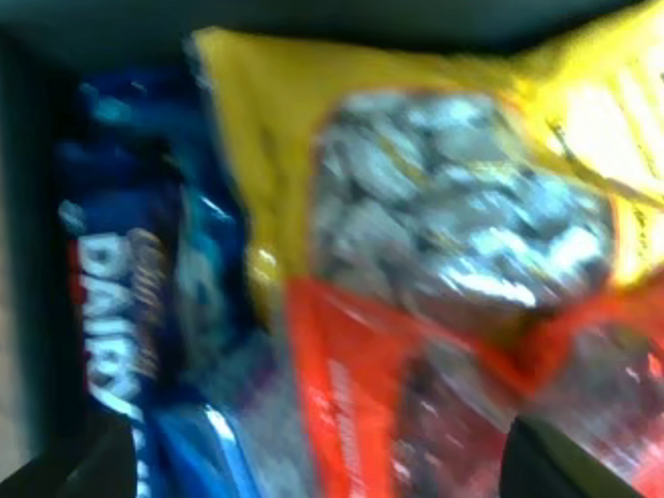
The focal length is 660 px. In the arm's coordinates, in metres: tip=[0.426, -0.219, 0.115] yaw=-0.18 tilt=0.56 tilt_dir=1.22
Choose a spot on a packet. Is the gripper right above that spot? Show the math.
Packet: pixel (118, 212)
Where the gripper would land: (284, 389)
Offset right in the picture ~ -0.039 m
Offset up in the picture ~ 0.040 m
Picture right, in the arm's axes = (cos(yaw), sin(yaw)) = (cos(-0.18), sin(-0.18)) = (0.984, -0.179)
Picture up, in the arm's axes = (-sin(yaw), cos(yaw)) = (0.179, 0.984)
Move = offset right * picture right + offset up * picture up = -0.039 * (0.984, -0.179) + 0.040 * (0.179, 0.984) = (-0.031, 0.046) m
New position = tip + move = (0.426, -0.219) + (-0.031, 0.046) = (0.395, -0.173) m
Distance to move = sqrt((-0.031)**2 + 0.046**2) = 0.055 m
Lined up (within 0.02 m)? 0.055 >= 0.02, so no
